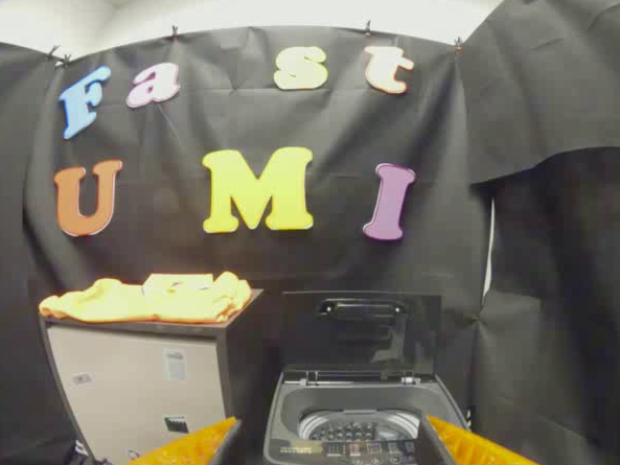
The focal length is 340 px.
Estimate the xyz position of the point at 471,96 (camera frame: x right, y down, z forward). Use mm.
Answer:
(549, -598, 1056)

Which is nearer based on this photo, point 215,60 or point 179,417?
point 179,417

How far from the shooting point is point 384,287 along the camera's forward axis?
1.153 metres

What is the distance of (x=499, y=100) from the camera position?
2.835ft

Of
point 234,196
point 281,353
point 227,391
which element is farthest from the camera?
point 234,196

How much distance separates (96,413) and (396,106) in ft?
4.410

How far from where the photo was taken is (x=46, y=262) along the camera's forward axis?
1.102 m

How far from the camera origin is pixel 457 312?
43.87 inches

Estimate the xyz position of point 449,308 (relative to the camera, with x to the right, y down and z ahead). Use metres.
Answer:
(0.496, 0.298, 1.120)

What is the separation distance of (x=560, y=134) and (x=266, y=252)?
952 mm

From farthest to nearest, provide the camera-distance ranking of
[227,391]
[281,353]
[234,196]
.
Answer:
[234,196]
[281,353]
[227,391]

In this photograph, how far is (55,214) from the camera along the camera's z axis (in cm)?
111.3

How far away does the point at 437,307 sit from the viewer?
74.6cm

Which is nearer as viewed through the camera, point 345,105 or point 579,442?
point 579,442

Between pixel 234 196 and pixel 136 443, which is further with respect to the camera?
pixel 234 196

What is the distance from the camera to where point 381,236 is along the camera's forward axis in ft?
3.776

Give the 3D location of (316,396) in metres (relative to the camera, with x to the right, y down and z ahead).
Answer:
(0.009, 0.433, 0.710)

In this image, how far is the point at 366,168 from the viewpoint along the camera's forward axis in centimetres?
114.9

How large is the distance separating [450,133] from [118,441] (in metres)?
1.415

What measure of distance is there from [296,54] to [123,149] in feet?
2.434

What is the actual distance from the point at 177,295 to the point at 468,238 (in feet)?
3.178

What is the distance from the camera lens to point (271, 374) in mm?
753

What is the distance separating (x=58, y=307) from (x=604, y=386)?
3.996 feet
